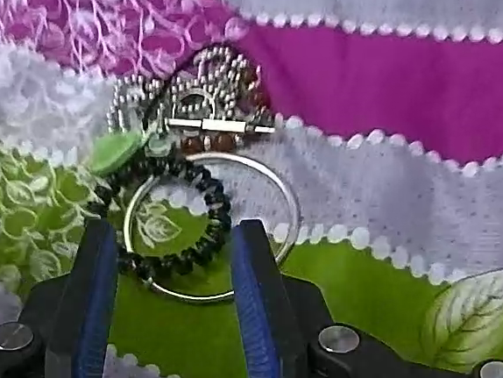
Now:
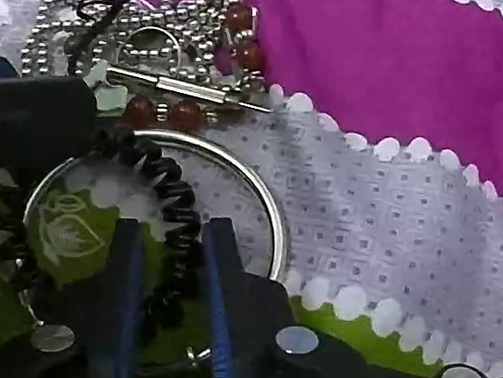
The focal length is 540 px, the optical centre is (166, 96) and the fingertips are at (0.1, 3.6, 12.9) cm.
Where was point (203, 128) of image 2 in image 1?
[235, 148]
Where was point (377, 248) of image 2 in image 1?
[356, 203]
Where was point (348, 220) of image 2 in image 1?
[335, 189]
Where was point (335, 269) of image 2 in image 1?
[328, 218]
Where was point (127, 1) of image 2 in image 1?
[174, 76]
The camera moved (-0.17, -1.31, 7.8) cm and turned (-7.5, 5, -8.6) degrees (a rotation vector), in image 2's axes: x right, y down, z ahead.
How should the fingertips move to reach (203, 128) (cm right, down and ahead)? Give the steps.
Match in image 1: (235, 148)
Lens distortion: small
Without the rotation = (235, 148) rotated by (7.5, -5, 8.6) degrees = (184, 83)
Shift in y = 83 - 128 = -45 px
Pixels from centre = 83 - 96 = -13 px
Depth = (focal length · move down - pixels from centre · move ahead) / shift = (540 · (-1.31) - (-13) · 7.8) / (-45) = (-707.4 - (-101.4)) / (-45) = -606 / (-45) = 13.5 cm
Right of the camera = (x - centre x) · depth / focal length = (203 - 166) · 13.5 / 540 = 0.9 cm
Down from the camera = (y - centre y) · depth / focal length = (128 - 96) · 13.5 / 540 = 0.8 cm
From the fingertips = (right, down, depth) - fingertips = (0.9, 0.8, 13.5) - (0.1, 3.6, 12.9) = (0.8, -2.8, 0.6) cm
Would the fingertips close on that exact spot? no
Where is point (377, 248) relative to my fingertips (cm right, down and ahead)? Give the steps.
Match in image 1: (356, 203)
Lens distortion: noticeable, but triangulation still works here
Without the rotation = (356, 203) rotated by (7.5, -5, 8.6) degrees = (289, 152)
Shift in y = 152 - 248 = -96 px
Pixels from centre = 152 - 96 = 56 px
Depth = (focal length · move down - pixels from centre · move ahead) / shift = (540 · (-1.31) - 56 · 7.8) / (-96) = (-707.4 - 436.8) / (-96) = -1144.2 / (-96) = 11.9 cm
Right of the camera ≈ 5.1 cm
Down from the camera ≈ 3.6 cm
From the fingertips = (right, down, depth) - fingertips = (5.1, 3.6, 11.9) - (0.1, 3.6, 12.9) = (5.0, 0.0, -1.0) cm
Would the fingertips close on that exact spot? maybe
